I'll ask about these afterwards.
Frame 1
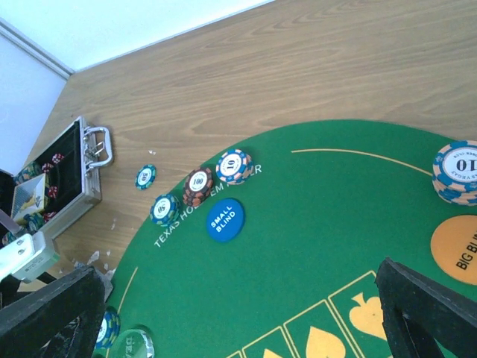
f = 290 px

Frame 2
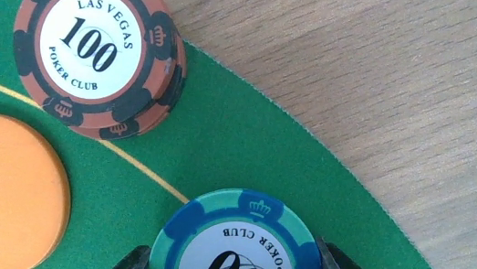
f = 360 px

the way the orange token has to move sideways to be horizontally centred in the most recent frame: right.
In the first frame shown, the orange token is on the right.
